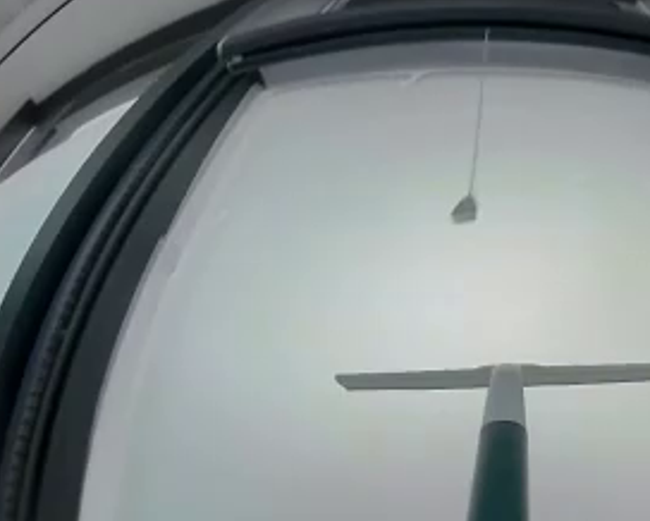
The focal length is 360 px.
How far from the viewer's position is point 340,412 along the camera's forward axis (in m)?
0.286

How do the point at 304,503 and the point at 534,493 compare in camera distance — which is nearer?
the point at 534,493

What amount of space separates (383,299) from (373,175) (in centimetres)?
18.1

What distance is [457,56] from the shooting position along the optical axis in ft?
1.798

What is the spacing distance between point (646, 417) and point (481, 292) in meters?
0.180

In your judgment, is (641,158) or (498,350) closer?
(498,350)

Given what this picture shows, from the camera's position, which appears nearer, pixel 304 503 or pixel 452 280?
pixel 304 503

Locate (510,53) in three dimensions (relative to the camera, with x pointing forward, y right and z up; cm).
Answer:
(51.0, 24.3, 33.5)

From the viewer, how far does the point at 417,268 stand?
1.136 ft

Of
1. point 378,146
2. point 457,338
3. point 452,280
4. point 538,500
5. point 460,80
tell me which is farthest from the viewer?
point 460,80

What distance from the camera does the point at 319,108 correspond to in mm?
612

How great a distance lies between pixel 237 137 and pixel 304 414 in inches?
18.87

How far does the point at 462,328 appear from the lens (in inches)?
11.37

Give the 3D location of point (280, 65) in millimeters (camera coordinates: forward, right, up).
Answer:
(666, -93, 329)

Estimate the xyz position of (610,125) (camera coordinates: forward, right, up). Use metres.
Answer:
(0.398, 0.350, 0.213)

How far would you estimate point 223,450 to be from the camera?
0.309m

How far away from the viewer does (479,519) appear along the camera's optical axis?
0.083 metres

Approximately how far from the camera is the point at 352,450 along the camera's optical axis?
26.2cm

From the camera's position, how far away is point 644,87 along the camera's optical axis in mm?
438

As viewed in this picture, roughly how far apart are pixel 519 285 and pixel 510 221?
0.269 feet

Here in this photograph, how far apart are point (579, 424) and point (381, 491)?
0.161 meters

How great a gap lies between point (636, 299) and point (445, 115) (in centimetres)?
36.0

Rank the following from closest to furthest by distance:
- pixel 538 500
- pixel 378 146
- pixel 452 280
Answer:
pixel 538 500 → pixel 452 280 → pixel 378 146
